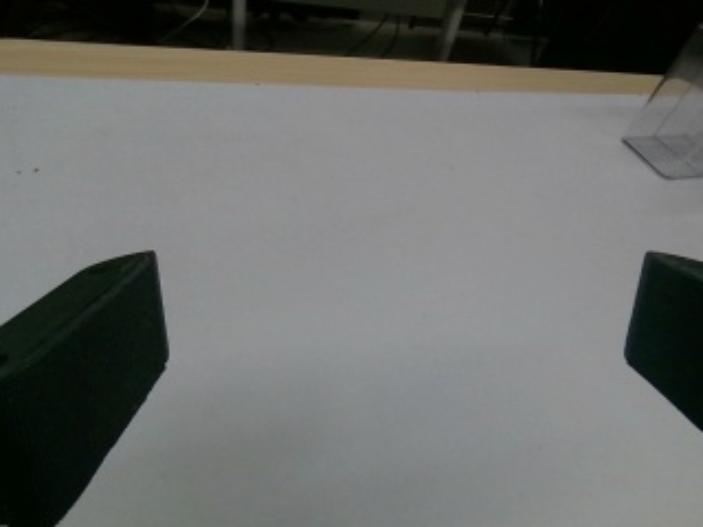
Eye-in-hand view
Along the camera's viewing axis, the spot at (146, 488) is 165 mm out.
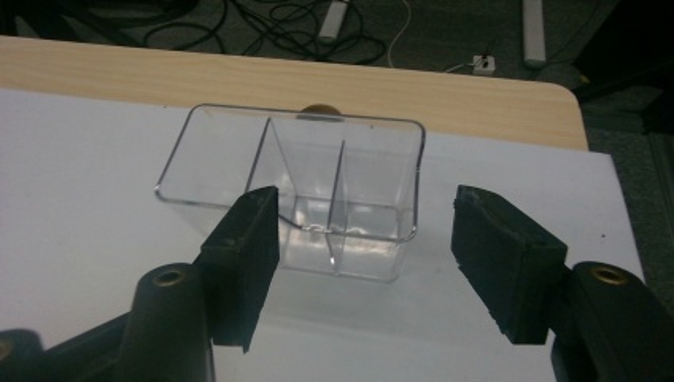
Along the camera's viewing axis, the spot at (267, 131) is 199 mm out.
